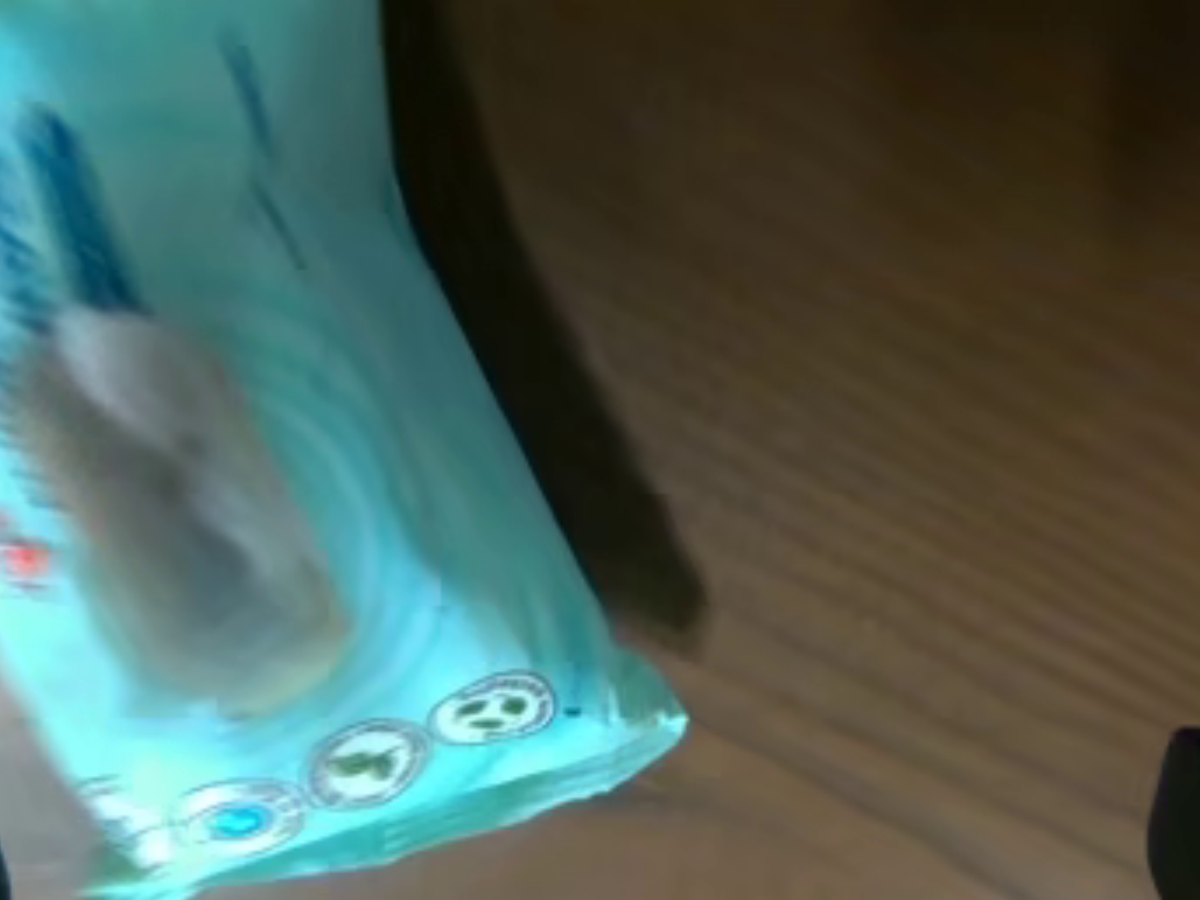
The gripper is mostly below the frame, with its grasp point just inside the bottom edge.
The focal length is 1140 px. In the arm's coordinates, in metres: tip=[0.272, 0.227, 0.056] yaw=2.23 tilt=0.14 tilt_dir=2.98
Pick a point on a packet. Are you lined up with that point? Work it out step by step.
Packet: pixel (12, 134)
Spot straight below the gripper: (512, 668)
Offset right in the picture ≈ -0.044 m
Offset up in the picture ≈ 0.057 m
Picture right, in the arm's axes = (cos(yaw), sin(yaw)) = (cos(2.23), sin(2.23)) = (-0.612, 0.790)
Picture up, in the arm's axes = (-sin(yaw), cos(yaw)) = (-0.790, -0.612)
Move = offset right × picture right + offset up × picture up = -0.044 × (-0.612, 0.790) + 0.057 × (-0.790, -0.612) = (-0.018, -0.070) m
Goal = tip + move = (0.272, 0.227) + (-0.018, -0.070) = (0.254, 0.157) m
Distance to move = √((-0.018)² + (-0.070)²) = 0.072 m
Lined up (within 0.02 m)? 0.072 ≥ 0.02, so no
